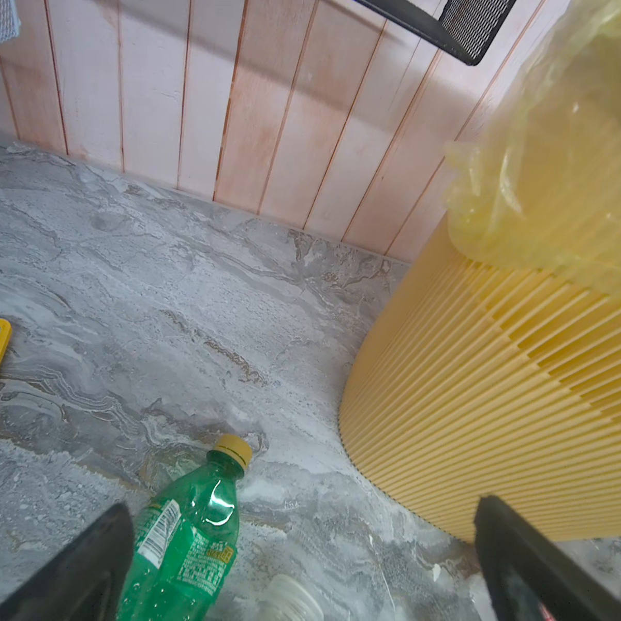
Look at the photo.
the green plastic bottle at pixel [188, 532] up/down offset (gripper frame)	Down: 0.133 m.
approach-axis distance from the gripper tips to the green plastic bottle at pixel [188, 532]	0.087 m.
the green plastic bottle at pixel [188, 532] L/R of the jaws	Left.
